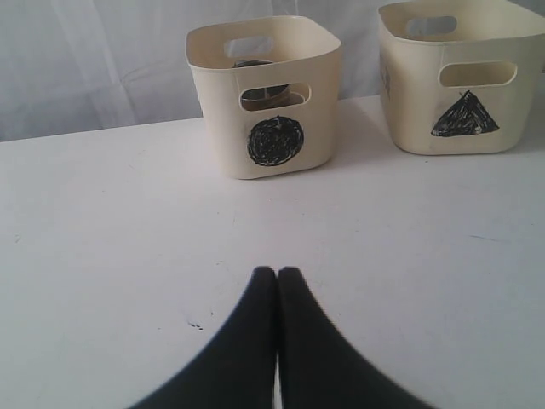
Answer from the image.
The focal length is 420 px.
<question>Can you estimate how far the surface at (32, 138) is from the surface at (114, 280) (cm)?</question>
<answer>44.4 cm</answer>
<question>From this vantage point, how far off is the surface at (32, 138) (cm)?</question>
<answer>71.4 cm</answer>
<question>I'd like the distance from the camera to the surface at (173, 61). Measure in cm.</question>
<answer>73.4 cm</answer>
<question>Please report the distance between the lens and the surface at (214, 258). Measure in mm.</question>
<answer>406 mm</answer>
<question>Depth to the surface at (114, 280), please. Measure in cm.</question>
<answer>39.3 cm</answer>
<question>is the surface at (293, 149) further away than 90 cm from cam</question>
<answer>no</answer>
